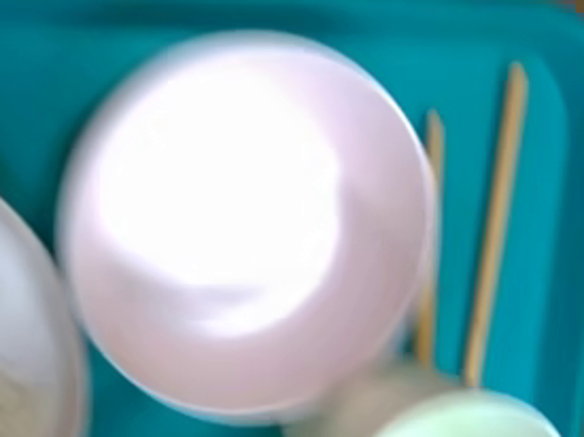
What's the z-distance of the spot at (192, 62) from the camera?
Its depth is about 20.4 centimeters.
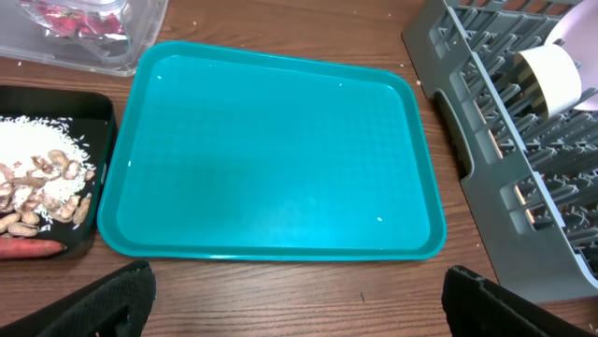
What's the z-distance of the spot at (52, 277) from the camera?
Its depth is about 29.1 centimeters.
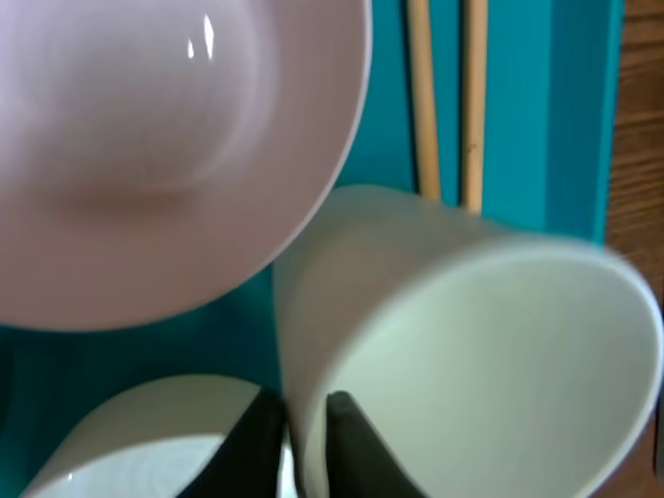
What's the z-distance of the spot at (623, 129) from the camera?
Its depth is about 18.0 centimeters.
